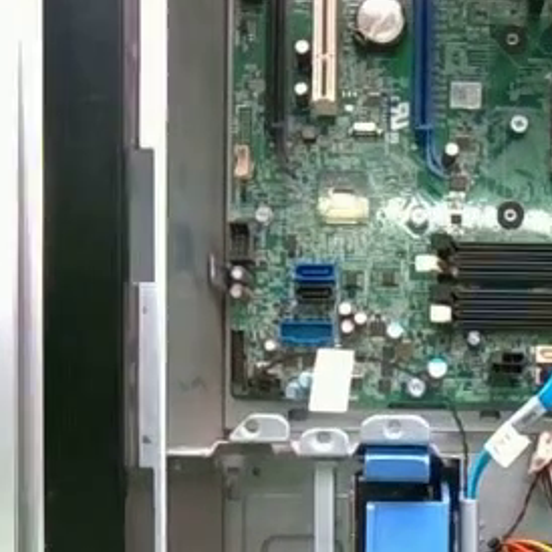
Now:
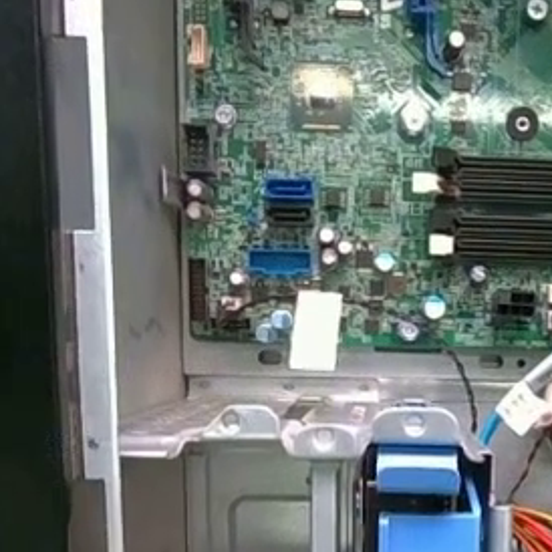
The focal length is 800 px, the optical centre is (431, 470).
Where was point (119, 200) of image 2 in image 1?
[175, 275]
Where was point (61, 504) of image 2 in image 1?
[120, 490]
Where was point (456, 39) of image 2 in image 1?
[451, 149]
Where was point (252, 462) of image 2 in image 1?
[280, 505]
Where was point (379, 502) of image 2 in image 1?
[367, 492]
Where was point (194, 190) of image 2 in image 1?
[236, 274]
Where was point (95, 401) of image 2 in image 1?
[149, 407]
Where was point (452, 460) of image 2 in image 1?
[425, 457]
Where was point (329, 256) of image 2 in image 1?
[347, 326]
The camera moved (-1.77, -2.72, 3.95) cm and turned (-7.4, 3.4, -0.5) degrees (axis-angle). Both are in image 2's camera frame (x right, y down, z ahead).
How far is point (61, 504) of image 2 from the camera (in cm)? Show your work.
Match in image 1: (120, 490)
Lens distortion: small
With the camera's turn undone = (120, 490) rotated by (7.4, -3.4, 0.5) degrees = (62, 383)
Disparity in y = 383 − 504 = -121 px
Pixels from centre = 383 − 470 = -87 px
Depth = (focal length × move down − pixels from centre × move ahead) ÷ disparity = (800 × (-2.72) − (-87) × 3.95) ÷ (-121) = (-2176 − (-343.65)) ÷ (-121) = -1832.35 ÷ (-121) = 15.1 cm
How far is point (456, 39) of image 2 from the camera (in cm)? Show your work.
Match in image 1: (451, 149)
Lens distortion: small
With the camera's turn undone = (451, 149) rotated by (7.4, -3.4, 0.5) degrees = (407, 22)
Disparity in x = 407 − 456 = -49 px
Pixels from centre = 407 − 431 = -24 px
Depth = (focal length × move right − pixels from centre × move ahead) ÷ disparity = (800 × (-1.77) − (-24) × 3.95) ÷ (-49) = (-1416 − (-94.8)) ÷ (-49) = -1321.2 ÷ (-49) = 27.0 cm
